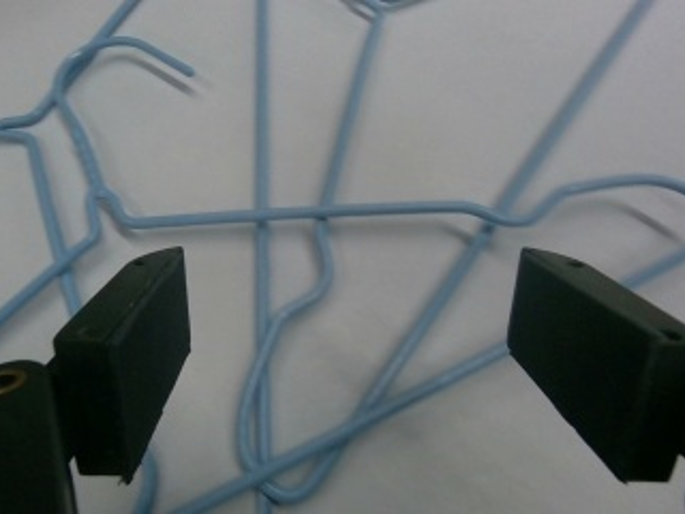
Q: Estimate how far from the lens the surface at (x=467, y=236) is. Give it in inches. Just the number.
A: 7.3
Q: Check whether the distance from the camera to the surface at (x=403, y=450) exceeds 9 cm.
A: yes
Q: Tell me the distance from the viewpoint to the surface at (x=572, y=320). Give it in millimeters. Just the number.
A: 84
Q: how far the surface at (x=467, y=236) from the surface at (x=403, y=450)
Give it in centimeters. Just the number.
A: 8.3
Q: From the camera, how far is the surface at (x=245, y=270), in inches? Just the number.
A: 6.8
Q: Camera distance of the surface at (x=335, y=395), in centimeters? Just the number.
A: 15.6
